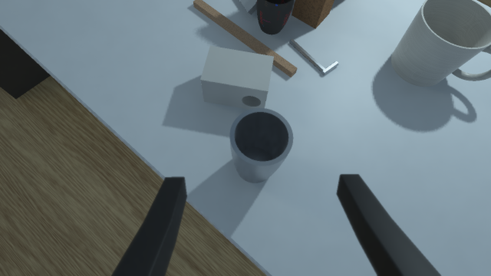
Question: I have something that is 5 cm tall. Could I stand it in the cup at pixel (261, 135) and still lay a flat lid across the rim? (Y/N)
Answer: Y

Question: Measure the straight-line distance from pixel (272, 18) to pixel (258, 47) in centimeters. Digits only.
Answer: 4

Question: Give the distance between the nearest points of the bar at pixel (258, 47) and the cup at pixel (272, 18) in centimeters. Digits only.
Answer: 2

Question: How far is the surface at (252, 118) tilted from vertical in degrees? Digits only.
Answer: 2

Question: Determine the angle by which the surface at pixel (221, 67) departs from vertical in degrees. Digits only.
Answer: 90

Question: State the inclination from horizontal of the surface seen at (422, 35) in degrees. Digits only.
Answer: 85

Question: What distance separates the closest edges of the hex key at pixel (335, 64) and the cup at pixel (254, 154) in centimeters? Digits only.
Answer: 15

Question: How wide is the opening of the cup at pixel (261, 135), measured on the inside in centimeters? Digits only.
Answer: 5

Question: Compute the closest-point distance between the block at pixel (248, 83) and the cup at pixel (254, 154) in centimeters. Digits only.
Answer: 5

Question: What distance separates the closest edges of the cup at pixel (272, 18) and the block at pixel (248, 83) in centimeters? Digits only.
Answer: 8

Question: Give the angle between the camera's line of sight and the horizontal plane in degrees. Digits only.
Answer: 66

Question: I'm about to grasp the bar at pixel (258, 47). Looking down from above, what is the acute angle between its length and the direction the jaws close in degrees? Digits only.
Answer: 43

